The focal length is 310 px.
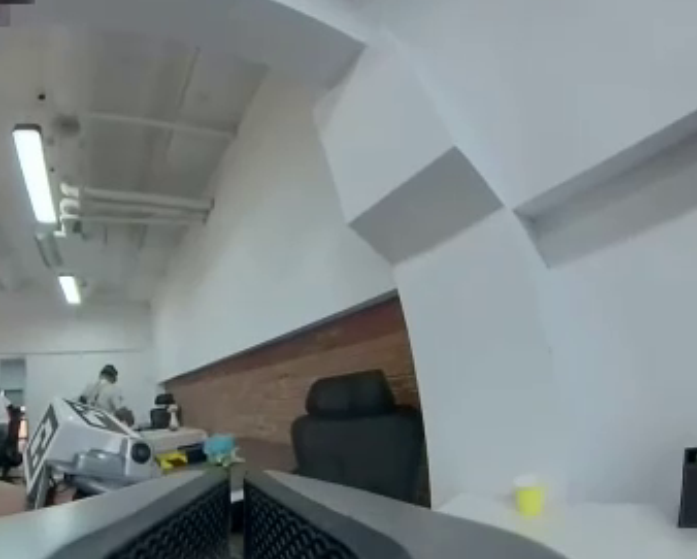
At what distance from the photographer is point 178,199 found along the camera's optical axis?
239.1 cm

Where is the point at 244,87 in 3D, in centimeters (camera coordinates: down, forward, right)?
(-135.3, 192.5, -62.7)

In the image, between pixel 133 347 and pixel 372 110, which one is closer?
pixel 372 110

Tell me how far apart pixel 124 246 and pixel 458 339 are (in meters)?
3.75

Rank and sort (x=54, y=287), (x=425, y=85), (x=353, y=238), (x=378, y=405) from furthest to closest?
1. (x=54, y=287)
2. (x=353, y=238)
3. (x=378, y=405)
4. (x=425, y=85)

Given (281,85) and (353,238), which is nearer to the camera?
(353,238)

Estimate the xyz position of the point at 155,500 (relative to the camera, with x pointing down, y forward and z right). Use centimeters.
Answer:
(6.5, 6.4, -5.2)

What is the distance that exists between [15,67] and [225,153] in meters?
1.74

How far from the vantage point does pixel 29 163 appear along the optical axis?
4.408 ft

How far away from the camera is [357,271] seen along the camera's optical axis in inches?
51.18

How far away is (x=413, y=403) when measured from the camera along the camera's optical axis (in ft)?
4.06

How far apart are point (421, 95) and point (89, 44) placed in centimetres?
203.1

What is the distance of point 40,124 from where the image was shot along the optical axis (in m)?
1.23

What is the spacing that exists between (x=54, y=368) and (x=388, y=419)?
5.07 m

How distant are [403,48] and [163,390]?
5054mm

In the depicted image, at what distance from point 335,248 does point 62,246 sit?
111.90 inches

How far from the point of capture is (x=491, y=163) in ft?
2.81

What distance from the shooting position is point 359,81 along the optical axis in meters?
1.00

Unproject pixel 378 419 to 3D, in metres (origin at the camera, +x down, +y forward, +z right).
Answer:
(0.516, 1.129, 0.132)

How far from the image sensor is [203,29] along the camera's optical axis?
29.57 inches

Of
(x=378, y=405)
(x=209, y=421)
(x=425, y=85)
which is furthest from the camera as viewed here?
(x=209, y=421)

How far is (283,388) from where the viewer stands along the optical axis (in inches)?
73.92

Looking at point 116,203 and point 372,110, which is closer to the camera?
point 372,110
